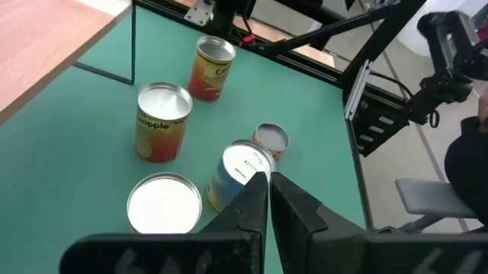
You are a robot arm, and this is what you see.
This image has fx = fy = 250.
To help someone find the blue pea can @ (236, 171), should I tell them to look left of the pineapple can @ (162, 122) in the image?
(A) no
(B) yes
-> A
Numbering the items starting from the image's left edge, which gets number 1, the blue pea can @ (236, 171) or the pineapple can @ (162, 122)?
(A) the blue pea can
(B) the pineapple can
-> B
